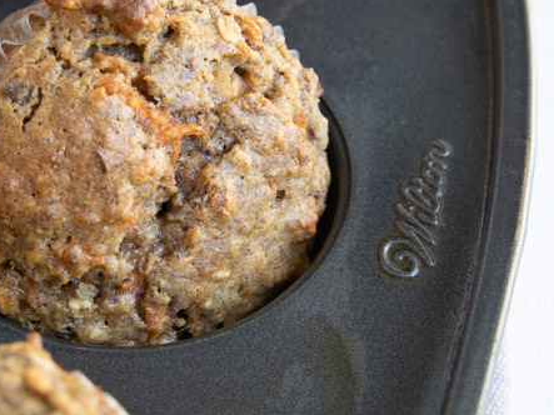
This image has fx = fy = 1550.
Query: Tell me how far it is between the embossed brand text at (418,216) and the muffin at (133,160). Answer in cm.
Result: 6.1 cm
Query: Please determine how far apart the spot at pixel (379,194) and the spot at pixel (280,76) are. Answer in cm.
Result: 3.4 cm
Query: Estimate the real-world distance between the spot at pixel (60,306) and the spot at pixel (472,5). Answer in cm.
Result: 11.5 cm
Query: Between the spot at pixel (472,5) and the muffin at (133,160), which is nearer the lens?
Result: the muffin at (133,160)
Query: From where this photo was taken, how far away is the embossed brand text (cm)?
Result: 28.3 cm
Query: How far from the camera would you say the spot at pixel (280,76) is (cm)?
Result: 26.9 cm
